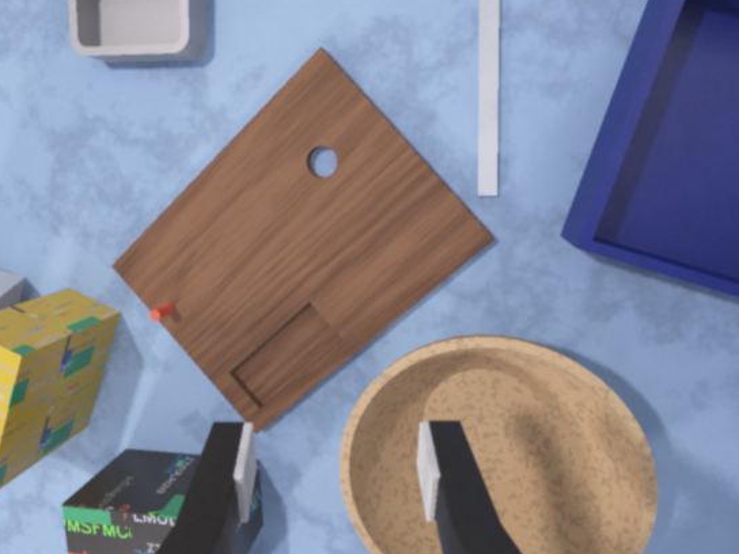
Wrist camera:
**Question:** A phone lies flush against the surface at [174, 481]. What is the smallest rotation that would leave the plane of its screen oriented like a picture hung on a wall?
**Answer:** 0 degrees

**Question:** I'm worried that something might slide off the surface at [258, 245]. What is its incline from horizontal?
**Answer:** 0 degrees

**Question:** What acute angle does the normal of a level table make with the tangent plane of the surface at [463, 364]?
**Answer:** 41 degrees

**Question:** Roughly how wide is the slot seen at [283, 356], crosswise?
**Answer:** 3 cm

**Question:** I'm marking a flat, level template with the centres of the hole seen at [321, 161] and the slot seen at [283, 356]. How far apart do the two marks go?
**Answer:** 12 cm

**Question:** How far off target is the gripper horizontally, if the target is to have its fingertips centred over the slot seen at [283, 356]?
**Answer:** 9 cm

